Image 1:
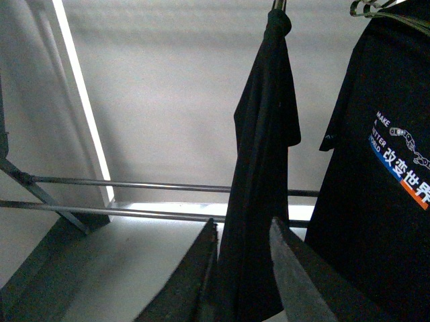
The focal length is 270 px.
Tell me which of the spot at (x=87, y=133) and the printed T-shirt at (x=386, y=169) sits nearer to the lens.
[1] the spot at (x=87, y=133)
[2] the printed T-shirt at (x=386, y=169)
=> [2] the printed T-shirt at (x=386, y=169)
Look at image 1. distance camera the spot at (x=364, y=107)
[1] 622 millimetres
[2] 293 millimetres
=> [1] 622 millimetres
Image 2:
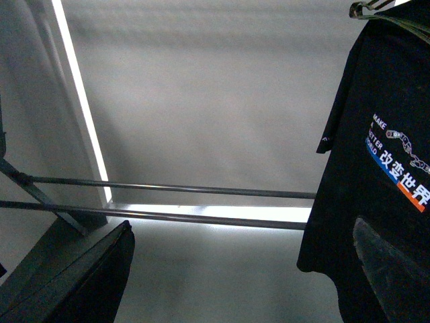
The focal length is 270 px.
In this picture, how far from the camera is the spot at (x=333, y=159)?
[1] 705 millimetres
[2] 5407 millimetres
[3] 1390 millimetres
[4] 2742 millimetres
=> [1] 705 millimetres
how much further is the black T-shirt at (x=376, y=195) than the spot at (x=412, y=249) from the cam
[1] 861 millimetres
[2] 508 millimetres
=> [2] 508 millimetres
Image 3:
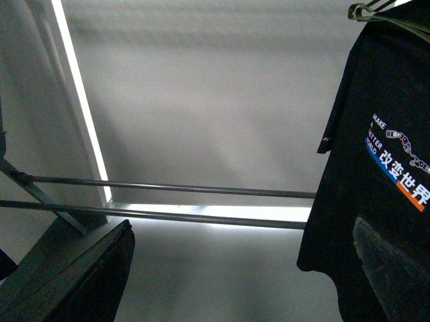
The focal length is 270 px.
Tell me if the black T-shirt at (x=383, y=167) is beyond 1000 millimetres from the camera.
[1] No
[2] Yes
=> [1] No
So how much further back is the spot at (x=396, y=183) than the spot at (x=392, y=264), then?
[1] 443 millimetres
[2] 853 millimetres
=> [1] 443 millimetres
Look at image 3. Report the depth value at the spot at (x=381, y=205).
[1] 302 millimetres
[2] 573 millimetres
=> [2] 573 millimetres
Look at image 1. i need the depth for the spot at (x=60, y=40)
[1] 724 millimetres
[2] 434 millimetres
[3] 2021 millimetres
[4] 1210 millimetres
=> [4] 1210 millimetres
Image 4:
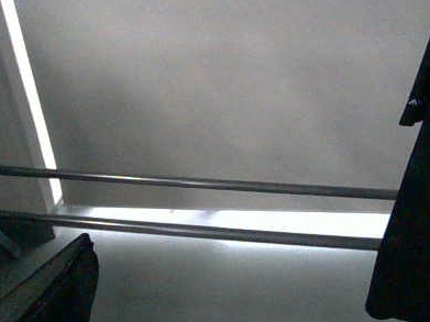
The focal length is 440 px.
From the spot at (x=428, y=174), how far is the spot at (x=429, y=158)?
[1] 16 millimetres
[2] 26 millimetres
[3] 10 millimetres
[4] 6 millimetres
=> [2] 26 millimetres
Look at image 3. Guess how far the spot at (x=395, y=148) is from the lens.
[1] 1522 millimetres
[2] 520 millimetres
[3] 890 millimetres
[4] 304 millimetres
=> [2] 520 millimetres
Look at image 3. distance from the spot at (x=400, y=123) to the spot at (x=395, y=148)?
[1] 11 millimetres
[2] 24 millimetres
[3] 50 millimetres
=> [3] 50 millimetres
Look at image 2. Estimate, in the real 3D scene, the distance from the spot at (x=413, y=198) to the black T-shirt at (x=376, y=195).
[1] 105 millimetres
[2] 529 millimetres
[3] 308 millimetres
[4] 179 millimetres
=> [1] 105 millimetres
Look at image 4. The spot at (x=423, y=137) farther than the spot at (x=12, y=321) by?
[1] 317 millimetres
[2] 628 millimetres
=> [2] 628 millimetres
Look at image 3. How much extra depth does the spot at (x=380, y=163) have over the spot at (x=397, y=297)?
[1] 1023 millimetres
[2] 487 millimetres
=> [2] 487 millimetres
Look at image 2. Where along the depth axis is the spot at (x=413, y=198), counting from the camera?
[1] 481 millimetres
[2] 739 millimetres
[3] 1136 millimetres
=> [1] 481 millimetres
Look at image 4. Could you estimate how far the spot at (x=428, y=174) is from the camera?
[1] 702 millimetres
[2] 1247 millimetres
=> [1] 702 millimetres
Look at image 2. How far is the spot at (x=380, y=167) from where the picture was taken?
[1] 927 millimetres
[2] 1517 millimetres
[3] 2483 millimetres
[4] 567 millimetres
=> [4] 567 millimetres
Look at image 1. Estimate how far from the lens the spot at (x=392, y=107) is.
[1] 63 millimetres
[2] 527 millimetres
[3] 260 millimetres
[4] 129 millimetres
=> [2] 527 millimetres
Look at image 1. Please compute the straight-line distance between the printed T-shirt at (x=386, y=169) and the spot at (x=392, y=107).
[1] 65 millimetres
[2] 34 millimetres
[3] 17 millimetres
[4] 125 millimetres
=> [4] 125 millimetres
